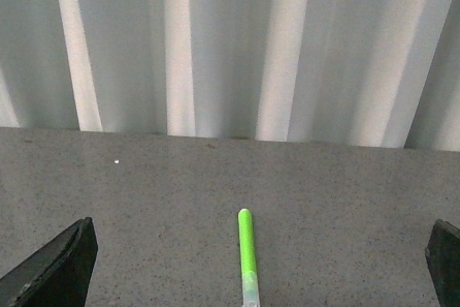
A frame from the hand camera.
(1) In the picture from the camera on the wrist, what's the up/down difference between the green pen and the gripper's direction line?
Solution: About 24.9 centimetres down.
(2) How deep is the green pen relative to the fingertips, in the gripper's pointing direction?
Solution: Looks like 24.5 centimetres.
